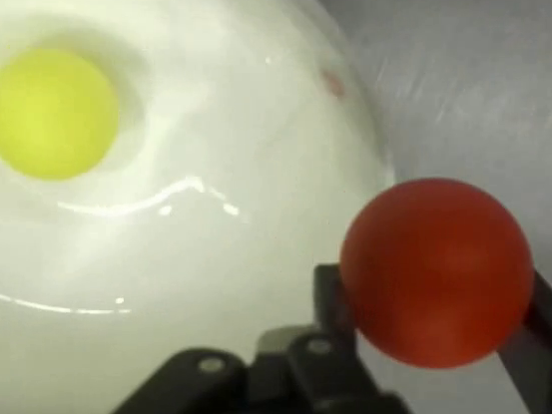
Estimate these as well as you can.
The orange ball at (434, 254), as compared with the yellow ball at (53, 98), is found further to the right in the image.
the orange ball at (434, 254) is the destination; in depth from the camera, the yellow ball at (53, 98) goes closer
